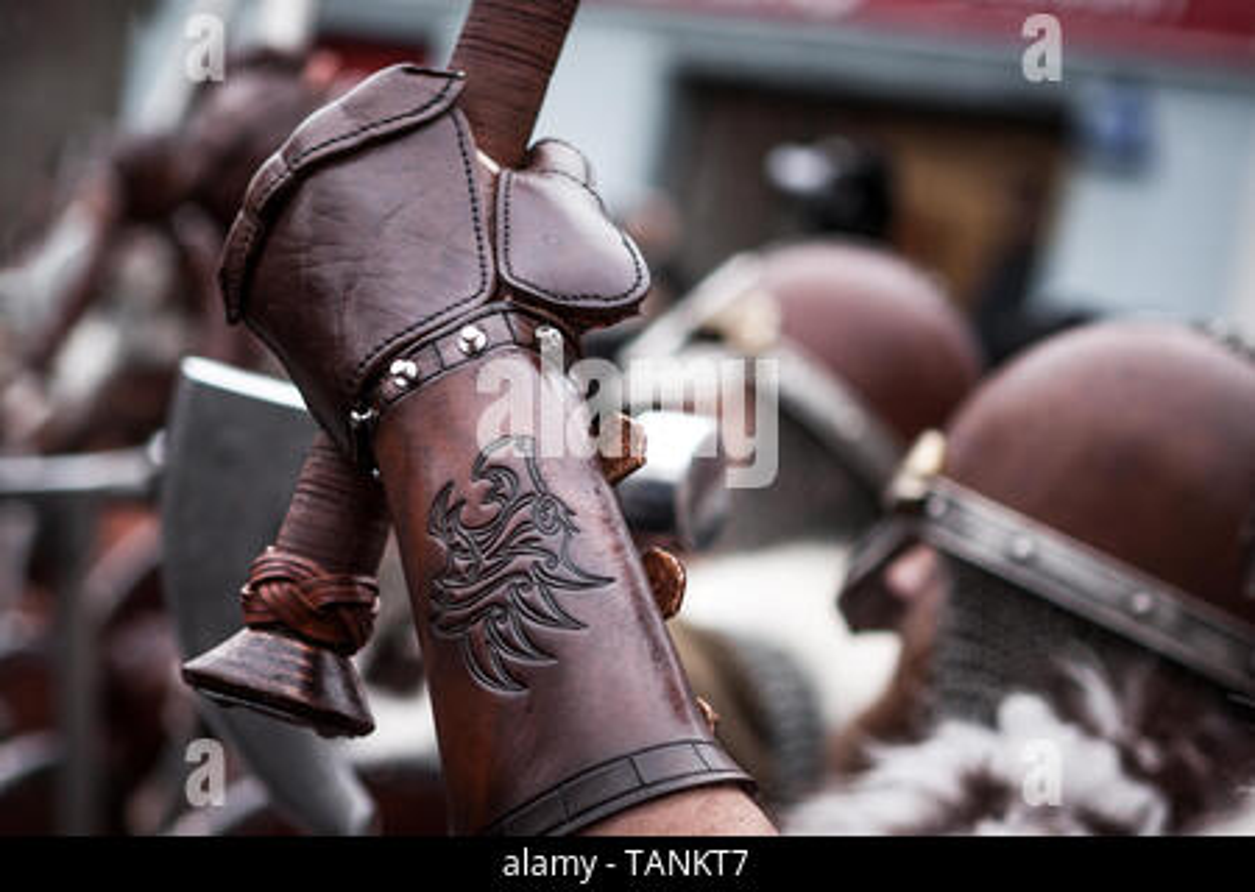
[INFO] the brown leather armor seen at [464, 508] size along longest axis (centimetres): 29
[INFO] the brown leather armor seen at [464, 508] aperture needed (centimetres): 12
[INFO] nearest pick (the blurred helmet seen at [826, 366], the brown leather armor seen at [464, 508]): brown leather armor
